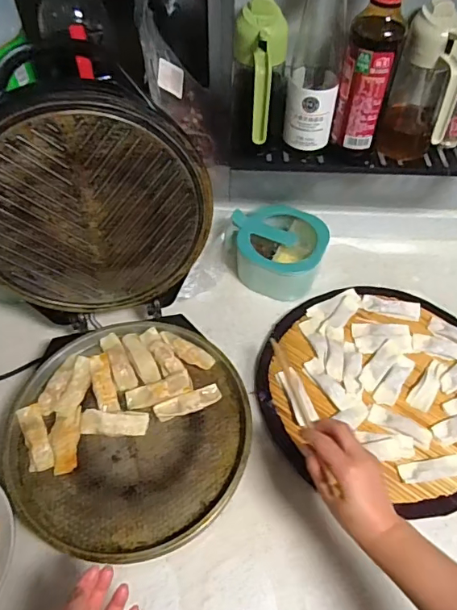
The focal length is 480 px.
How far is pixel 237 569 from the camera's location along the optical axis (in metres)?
0.572

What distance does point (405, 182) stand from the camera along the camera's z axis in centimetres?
80.8

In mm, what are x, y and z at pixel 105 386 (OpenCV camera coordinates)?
(-160, 106, 642)

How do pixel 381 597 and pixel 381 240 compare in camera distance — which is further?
pixel 381 240

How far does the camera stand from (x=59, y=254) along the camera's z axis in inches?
23.92

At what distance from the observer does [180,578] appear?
565 millimetres

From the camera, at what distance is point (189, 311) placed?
2.512 feet

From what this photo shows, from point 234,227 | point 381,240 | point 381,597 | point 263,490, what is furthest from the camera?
point 381,240

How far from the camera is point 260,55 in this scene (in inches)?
21.08

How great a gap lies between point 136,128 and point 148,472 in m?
0.402

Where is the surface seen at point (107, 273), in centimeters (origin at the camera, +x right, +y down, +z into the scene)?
(-15.9, -4.2, 63.9)

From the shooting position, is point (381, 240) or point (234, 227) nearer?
point (234, 227)

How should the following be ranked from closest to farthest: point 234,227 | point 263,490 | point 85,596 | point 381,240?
point 85,596 → point 263,490 → point 234,227 → point 381,240

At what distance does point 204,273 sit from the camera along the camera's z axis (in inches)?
30.58

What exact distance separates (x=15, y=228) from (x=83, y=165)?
113 millimetres

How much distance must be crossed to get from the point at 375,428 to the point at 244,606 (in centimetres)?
26.6

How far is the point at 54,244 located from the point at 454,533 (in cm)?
61.1

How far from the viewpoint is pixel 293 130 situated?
61.5 centimetres

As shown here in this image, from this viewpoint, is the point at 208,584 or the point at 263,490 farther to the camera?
the point at 263,490

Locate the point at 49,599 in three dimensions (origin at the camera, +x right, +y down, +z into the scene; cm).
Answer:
(-20.0, 33.0, 56.0)

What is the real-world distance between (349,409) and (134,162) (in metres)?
0.421

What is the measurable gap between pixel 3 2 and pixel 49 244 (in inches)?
13.45

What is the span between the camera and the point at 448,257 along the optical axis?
832 millimetres
